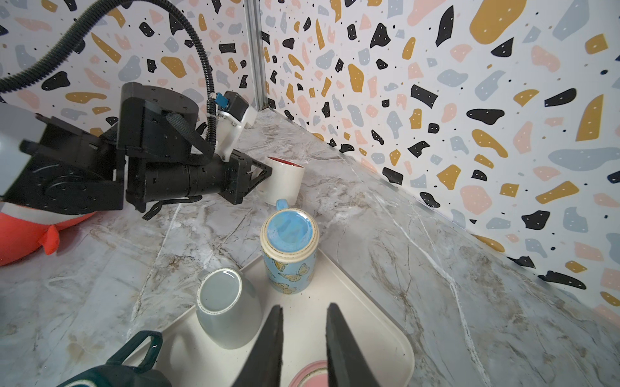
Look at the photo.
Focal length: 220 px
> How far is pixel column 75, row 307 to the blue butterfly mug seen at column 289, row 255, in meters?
0.353 meters.
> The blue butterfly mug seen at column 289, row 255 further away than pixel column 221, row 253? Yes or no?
No.
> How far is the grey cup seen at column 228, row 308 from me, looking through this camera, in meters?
0.247 meters.
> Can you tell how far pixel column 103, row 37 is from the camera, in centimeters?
46.8 centimeters.
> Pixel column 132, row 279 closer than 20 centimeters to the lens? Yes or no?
No.
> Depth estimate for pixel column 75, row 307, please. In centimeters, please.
33.7 centimeters.
